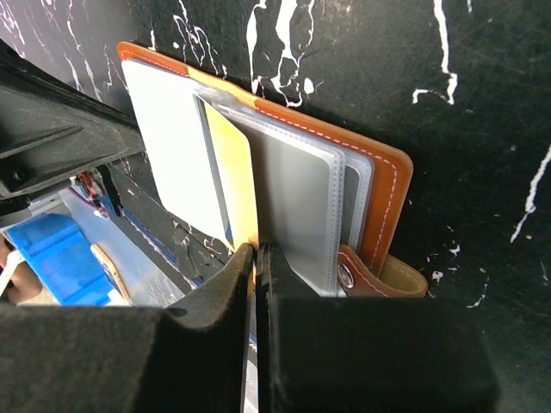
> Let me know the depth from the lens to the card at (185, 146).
The card at (185, 146) is at a depth of 16.4 cm.
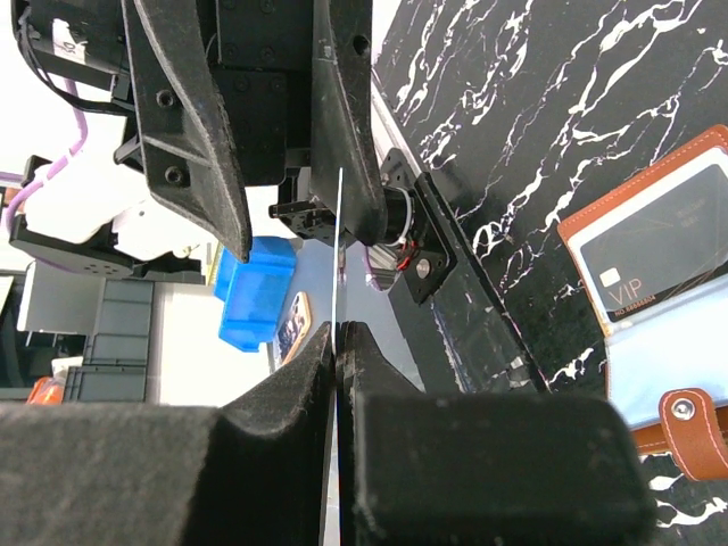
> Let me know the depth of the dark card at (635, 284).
The dark card at (635, 284) is at a depth of 25.3 cm.
